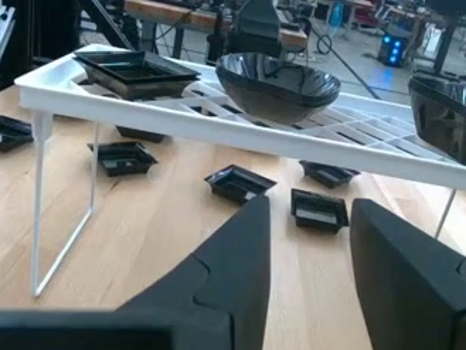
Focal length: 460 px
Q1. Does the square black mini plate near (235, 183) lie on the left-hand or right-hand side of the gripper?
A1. Easy: left.

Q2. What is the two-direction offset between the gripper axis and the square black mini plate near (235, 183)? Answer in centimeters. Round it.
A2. It's 4 centimetres to the left and 14 centimetres down.

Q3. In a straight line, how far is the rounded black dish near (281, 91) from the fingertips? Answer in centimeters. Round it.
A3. Something like 16 centimetres.

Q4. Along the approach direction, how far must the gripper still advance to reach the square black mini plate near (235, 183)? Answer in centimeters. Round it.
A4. Approx. 35 centimetres.

